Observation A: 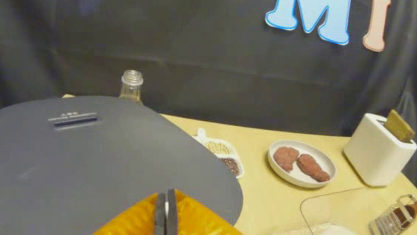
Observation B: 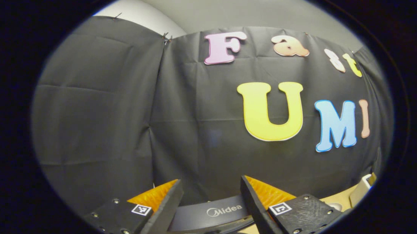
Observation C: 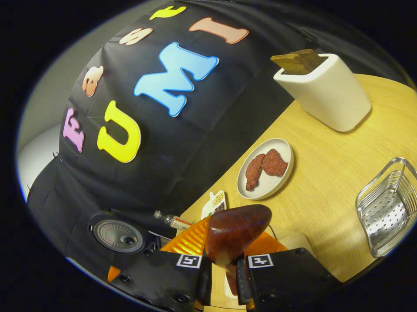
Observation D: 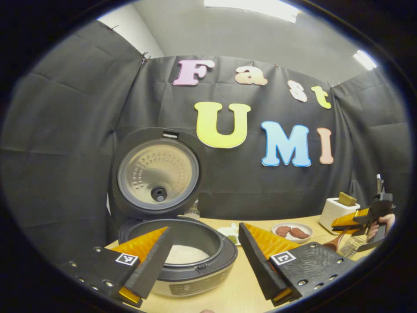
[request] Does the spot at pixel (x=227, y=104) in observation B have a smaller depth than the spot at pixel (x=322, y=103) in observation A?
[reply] yes
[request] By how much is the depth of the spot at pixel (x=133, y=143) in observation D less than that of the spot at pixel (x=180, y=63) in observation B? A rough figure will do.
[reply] 524 millimetres
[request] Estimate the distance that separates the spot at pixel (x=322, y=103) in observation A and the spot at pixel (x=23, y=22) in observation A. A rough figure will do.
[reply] 1178 millimetres
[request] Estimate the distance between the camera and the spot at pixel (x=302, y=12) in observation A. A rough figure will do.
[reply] 726 millimetres
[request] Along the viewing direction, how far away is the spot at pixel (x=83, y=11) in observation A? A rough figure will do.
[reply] 558 millimetres
